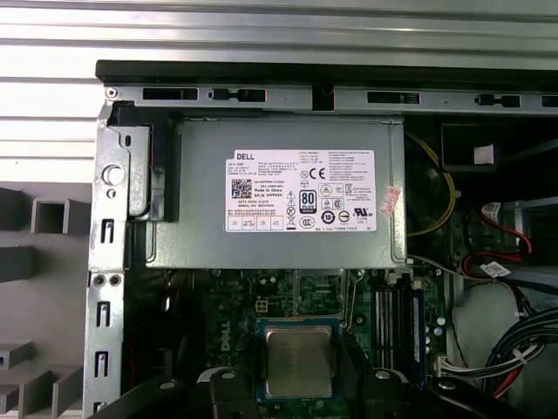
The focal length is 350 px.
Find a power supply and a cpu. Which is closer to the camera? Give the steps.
Power supply: at (275, 196), depth ≈ 17.9 cm
Cpu: at (299, 360), depth ≈ 15.3 cm
Compare the depths: 15.3 < 17.9
Closer to the camera: cpu
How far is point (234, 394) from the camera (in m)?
0.10
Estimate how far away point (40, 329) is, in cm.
31.4
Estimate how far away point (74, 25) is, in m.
0.34
